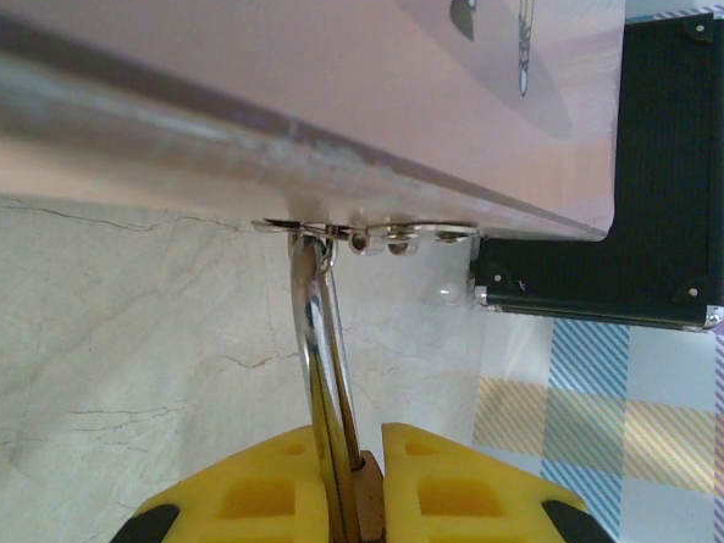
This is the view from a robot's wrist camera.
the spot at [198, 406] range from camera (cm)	15.5
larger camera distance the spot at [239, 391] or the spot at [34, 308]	spot at [239, 391]
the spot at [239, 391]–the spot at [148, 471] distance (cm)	4.3
